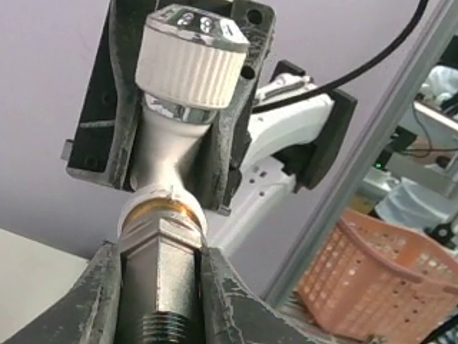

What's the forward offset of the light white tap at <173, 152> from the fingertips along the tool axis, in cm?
5.3
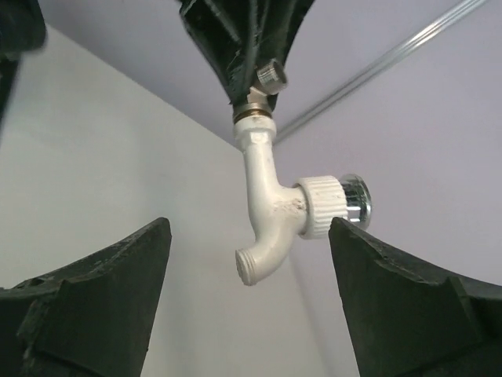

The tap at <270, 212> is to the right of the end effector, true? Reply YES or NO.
YES.
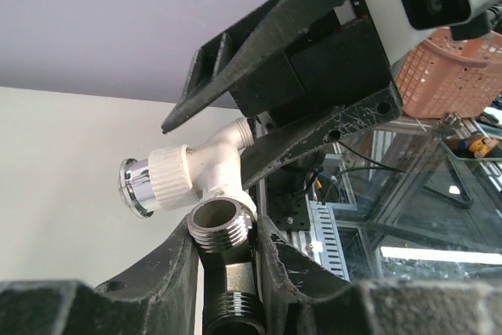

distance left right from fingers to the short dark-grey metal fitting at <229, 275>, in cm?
right by 0.1
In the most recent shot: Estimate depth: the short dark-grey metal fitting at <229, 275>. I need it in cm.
11.7
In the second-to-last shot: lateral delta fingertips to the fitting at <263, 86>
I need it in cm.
right by 0.9
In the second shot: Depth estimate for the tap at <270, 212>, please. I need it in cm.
17.4
